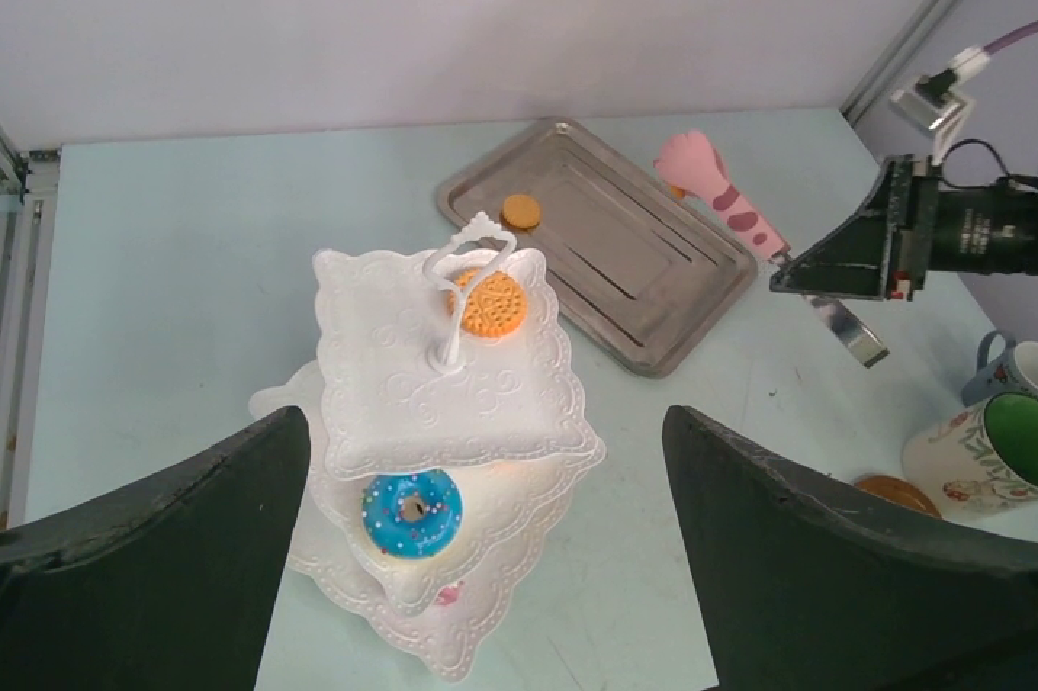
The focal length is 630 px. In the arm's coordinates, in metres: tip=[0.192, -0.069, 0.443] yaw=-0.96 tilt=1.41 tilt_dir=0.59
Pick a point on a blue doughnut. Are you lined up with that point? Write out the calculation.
Blue doughnut: at (410, 503)
Going straight down, the gripper lands at: (421, 600)
Error right in the picture ≈ -0.010 m
Error up in the picture ≈ 0.062 m
Picture right, in the arm's axes = (cos(yaw), sin(yaw)) = (cos(-0.96), sin(-0.96)) = (0.574, -0.819)
Picture up, in the arm's axes = (-sin(yaw), cos(yaw)) = (0.819, 0.574)
Move = error right * picture right + error up * picture up = -0.010 * (0.574, -0.819) + 0.062 * (0.819, 0.574) = (0.045, 0.044) m
New position = tip + move = (0.192, -0.069) + (0.045, 0.044) = (0.237, -0.025) m
Length of the move = sqrt(0.045^2 + 0.044^2) = 0.063 m
Lined up (within 0.02 m)? 0.063 >= 0.02, so no
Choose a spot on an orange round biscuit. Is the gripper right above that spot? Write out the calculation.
Orange round biscuit: at (495, 309)
Going straight down, the gripper lands at: (421, 600)
Error right in the picture ≈ 0.033 m
Error up in the picture ≈ 0.150 m
Picture right, in the arm's axes = (cos(yaw), sin(yaw)) = (cos(-0.96), sin(-0.96)) = (0.574, -0.819)
Picture up, in the arm's axes = (-sin(yaw), cos(yaw)) = (0.819, 0.574)
Move = error right * picture right + error up * picture up = 0.033 * (0.574, -0.819) + 0.150 * (0.819, 0.574) = (0.142, 0.059) m
New position = tip + move = (0.192, -0.069) + (0.142, 0.059) = (0.334, -0.010) m
Length of the move = sqrt(0.142^2 + 0.059^2) = 0.154 m
Lined up (within 0.02 m)? 0.154 >= 0.02, so no
